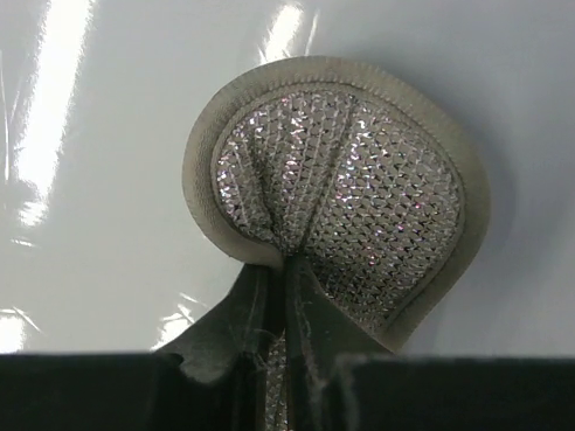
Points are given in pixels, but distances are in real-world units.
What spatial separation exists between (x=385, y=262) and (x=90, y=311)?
109 millimetres

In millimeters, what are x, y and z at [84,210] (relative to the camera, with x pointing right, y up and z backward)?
(-66, 2, -163)

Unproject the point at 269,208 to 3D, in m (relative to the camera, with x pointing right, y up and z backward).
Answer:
(-0.004, 0.002, -0.123)

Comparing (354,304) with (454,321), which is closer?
(354,304)

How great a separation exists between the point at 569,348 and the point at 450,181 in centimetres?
8.9

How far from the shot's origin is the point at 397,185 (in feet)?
0.388

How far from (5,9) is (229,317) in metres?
0.116

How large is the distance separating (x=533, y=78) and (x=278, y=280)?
0.089 meters

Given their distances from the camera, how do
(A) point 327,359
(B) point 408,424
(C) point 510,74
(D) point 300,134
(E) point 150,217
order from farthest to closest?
1. (E) point 150,217
2. (C) point 510,74
3. (D) point 300,134
4. (A) point 327,359
5. (B) point 408,424

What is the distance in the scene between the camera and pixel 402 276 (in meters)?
0.126

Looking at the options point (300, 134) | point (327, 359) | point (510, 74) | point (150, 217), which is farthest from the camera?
point (150, 217)

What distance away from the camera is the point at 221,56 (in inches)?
5.60

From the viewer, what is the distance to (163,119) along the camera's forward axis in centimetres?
15.1

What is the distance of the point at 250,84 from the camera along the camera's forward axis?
117 millimetres

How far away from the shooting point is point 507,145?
0.145 metres

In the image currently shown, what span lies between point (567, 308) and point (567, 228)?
28mm

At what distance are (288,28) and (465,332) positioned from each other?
0.366ft

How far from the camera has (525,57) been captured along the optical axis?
0.136m

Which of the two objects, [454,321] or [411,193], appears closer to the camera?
[411,193]

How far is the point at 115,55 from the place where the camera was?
0.145m

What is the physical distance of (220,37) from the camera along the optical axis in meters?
0.141

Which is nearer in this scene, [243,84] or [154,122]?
[243,84]

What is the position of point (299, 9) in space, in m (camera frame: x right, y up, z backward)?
(0.003, 0.056, -0.136)
